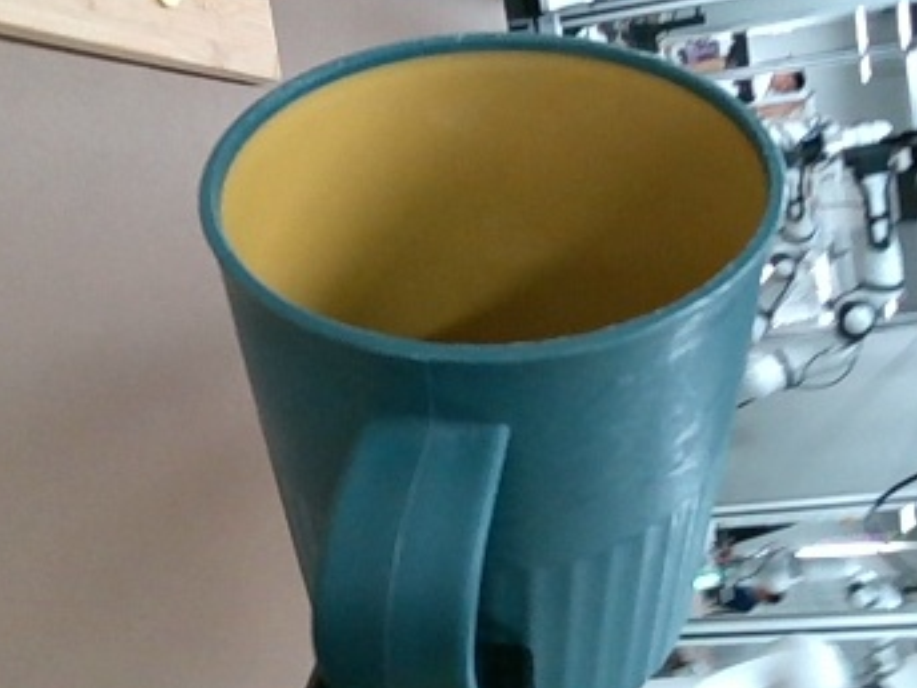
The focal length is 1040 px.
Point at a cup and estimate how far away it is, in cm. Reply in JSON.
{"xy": [489, 241], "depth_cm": 19.0}
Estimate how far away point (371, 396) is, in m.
0.12
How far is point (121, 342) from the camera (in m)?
0.56
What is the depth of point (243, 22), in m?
0.72
